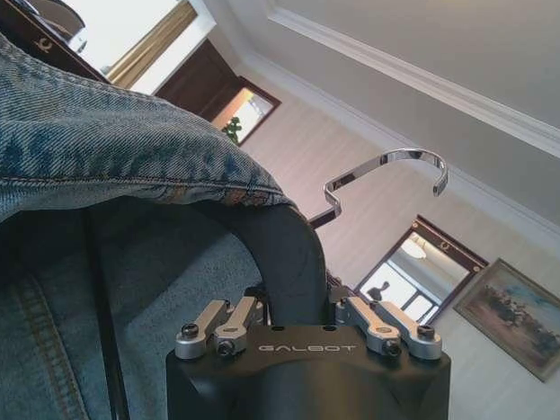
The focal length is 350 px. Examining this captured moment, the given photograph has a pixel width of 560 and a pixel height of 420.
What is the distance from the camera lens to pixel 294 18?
3667 mm

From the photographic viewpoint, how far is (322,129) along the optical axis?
4.293 m

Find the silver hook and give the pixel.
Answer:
(384,161)

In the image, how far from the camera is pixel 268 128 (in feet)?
15.129

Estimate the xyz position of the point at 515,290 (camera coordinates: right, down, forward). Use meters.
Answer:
(2.010, 0.692, 2.979)

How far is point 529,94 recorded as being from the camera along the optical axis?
227.0 centimetres

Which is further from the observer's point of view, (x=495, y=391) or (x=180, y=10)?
(x=180, y=10)

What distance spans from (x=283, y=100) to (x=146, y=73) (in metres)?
1.830

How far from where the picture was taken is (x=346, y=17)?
304.5 centimetres

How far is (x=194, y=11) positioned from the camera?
188.95 inches

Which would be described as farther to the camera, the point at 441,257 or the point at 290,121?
the point at 290,121

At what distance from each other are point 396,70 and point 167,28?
10.579ft

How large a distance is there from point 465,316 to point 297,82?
337.9 centimetres

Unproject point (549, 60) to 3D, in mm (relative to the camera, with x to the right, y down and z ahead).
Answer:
(1521, -843, 1985)

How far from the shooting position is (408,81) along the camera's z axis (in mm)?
2942

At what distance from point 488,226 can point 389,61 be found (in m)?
1.753

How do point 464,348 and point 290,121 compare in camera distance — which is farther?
point 290,121

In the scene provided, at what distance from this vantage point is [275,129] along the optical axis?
456.1 centimetres
